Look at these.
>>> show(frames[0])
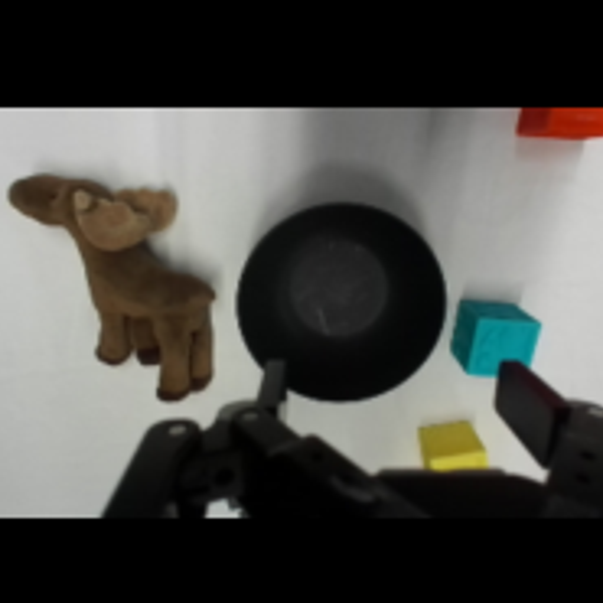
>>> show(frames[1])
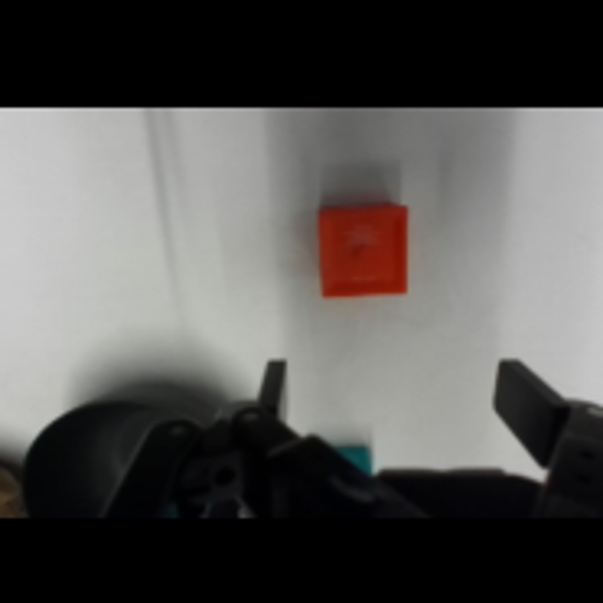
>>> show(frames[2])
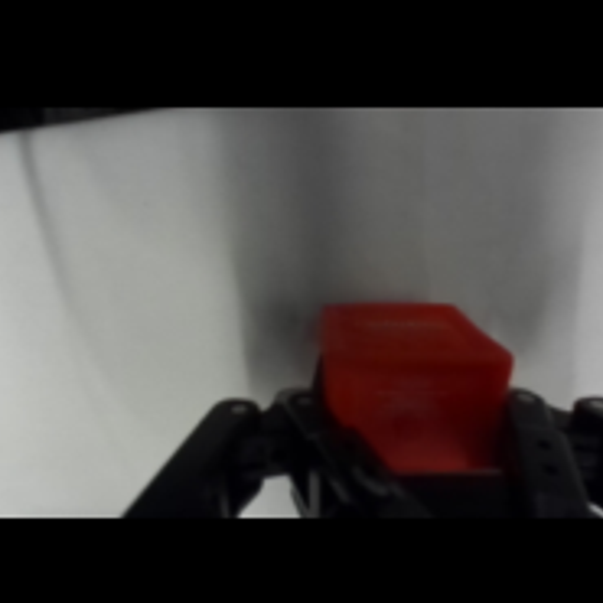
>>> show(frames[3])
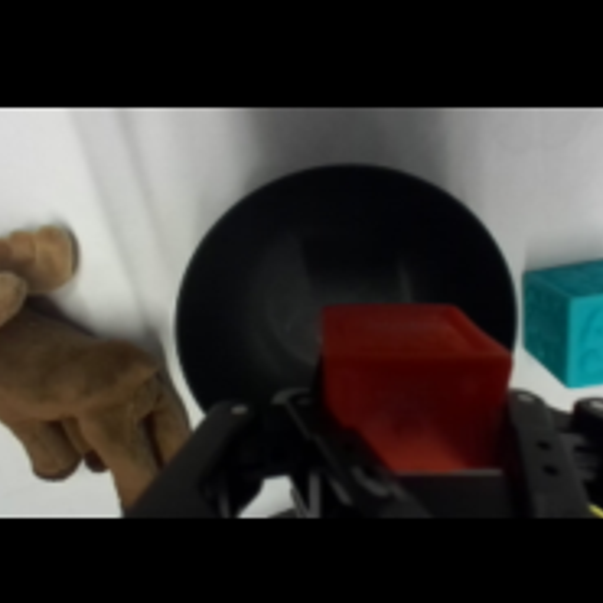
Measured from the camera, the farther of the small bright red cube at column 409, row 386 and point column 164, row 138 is point column 164, row 138.
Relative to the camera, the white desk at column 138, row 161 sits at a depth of 9.4 in.
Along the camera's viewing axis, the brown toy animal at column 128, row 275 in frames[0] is 13.5 in out.
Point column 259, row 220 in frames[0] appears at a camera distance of 14.5 in.
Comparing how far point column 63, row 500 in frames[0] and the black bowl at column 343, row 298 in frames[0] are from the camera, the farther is point column 63, row 500 in frames[0].
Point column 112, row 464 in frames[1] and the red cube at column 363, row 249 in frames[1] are 11.1 in apart.
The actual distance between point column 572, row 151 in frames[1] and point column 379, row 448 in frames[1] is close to 10.5 in.
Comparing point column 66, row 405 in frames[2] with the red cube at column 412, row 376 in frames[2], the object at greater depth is point column 66, row 405 in frames[2].
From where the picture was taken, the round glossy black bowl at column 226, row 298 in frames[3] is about 9.1 in away.
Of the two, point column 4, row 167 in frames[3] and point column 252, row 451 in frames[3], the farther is point column 4, row 167 in frames[3].
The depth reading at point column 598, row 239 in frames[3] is 9.2 in.
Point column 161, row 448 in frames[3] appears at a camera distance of 10.6 in.
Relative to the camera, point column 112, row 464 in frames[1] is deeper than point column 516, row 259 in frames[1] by 2.2 in.
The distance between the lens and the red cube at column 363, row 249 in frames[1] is 9.8 in.
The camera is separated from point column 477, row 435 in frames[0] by 15.4 in.
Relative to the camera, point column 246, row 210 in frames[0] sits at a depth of 14.5 in.
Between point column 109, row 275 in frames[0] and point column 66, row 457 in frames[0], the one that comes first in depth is point column 109, row 275 in frames[0].
